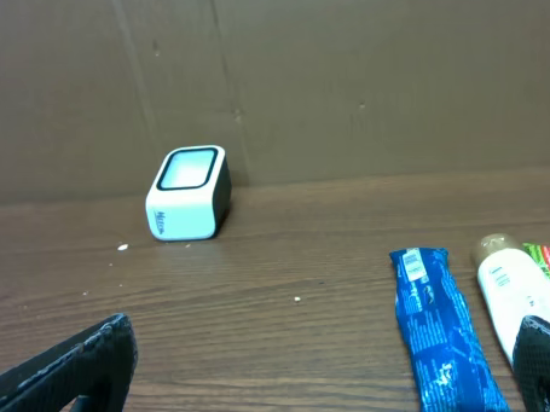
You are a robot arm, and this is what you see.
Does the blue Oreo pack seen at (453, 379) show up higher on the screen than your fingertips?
No.
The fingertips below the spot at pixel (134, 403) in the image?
No.
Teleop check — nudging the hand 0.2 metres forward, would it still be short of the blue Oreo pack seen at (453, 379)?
No
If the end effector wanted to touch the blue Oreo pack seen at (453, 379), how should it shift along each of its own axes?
It's 84 millimetres to the right, 142 millimetres down and 107 millimetres forward.
